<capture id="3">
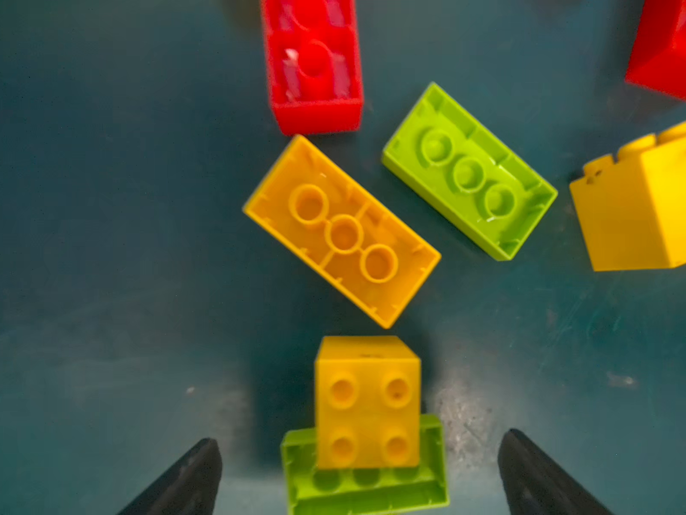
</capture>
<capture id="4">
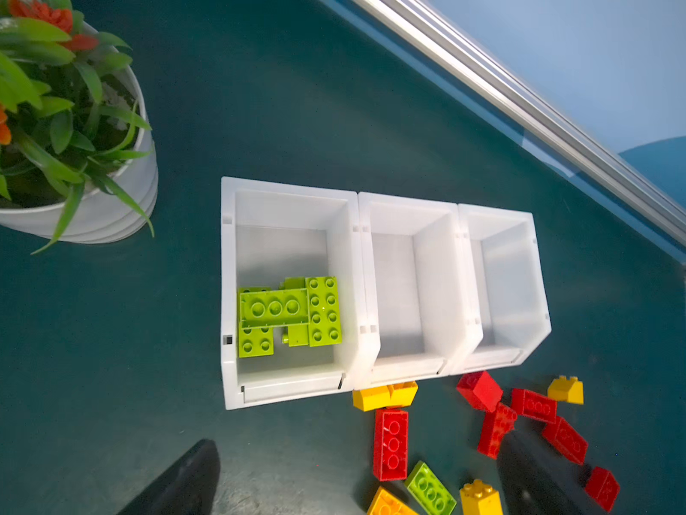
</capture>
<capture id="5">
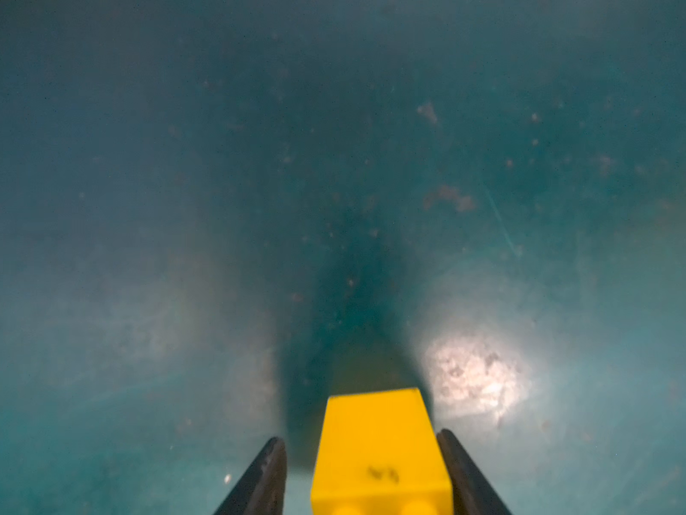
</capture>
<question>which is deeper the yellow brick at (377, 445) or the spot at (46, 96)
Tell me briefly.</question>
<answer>I think the spot at (46, 96).</answer>
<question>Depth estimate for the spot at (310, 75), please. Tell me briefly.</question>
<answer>Looks like 0.088 m.</answer>
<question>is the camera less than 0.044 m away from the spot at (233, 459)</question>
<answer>no</answer>
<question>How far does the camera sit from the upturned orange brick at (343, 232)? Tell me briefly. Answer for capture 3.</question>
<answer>Roughly 0.105 m from the viewpoint.</answer>
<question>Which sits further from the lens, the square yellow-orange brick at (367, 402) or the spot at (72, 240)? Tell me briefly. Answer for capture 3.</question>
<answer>The more distant is the spot at (72, 240).</answer>
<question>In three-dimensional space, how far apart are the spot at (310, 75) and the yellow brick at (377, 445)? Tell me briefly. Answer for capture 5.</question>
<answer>Estimated: 0.098 m.</answer>
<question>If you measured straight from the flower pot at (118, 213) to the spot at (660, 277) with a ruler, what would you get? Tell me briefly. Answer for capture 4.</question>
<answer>Approximately 0.905 m.</answer>
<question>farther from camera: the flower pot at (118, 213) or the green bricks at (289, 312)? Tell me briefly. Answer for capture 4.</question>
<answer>It's the green bricks.</answer>
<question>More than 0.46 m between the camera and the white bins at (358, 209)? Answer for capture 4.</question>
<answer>no</answer>
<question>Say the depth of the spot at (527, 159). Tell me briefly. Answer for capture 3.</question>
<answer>That's 0.127 m.</answer>
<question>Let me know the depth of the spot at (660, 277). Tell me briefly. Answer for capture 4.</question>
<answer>The camera is 0.579 m from the spot at (660, 277).</answer>
